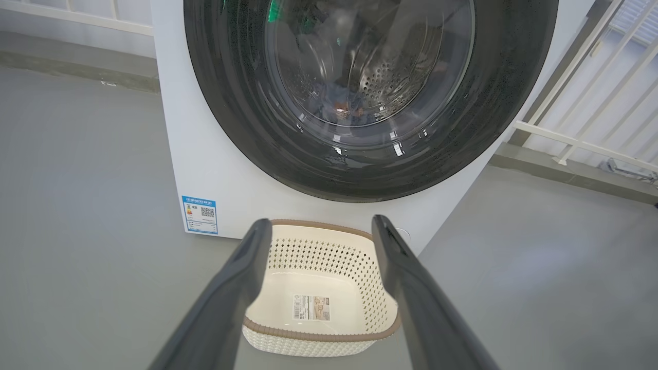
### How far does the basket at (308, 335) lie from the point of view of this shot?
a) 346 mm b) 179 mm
a

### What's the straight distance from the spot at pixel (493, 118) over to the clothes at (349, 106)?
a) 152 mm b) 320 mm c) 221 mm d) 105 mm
c

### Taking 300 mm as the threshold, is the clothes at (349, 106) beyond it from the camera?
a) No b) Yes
b

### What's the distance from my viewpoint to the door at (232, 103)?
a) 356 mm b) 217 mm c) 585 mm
a

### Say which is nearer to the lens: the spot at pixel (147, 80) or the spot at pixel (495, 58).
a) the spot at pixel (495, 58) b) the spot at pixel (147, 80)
a

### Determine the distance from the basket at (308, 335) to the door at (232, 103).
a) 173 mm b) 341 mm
b

